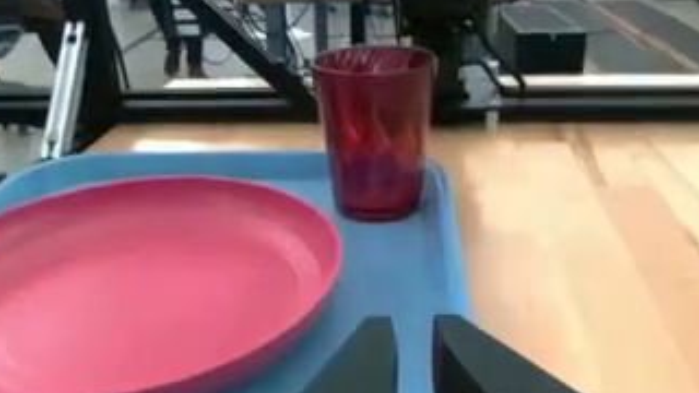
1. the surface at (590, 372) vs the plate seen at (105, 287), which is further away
the plate seen at (105, 287)
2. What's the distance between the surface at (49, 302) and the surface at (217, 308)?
0.101 m
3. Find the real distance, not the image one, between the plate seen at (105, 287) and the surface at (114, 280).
0.009 m
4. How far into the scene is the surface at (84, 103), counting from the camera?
0.775 m
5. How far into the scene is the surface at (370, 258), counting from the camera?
0.471 m
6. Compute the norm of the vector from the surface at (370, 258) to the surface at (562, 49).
2.034 m
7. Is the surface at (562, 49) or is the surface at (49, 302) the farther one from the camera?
the surface at (562, 49)
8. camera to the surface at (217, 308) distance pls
0.409 m
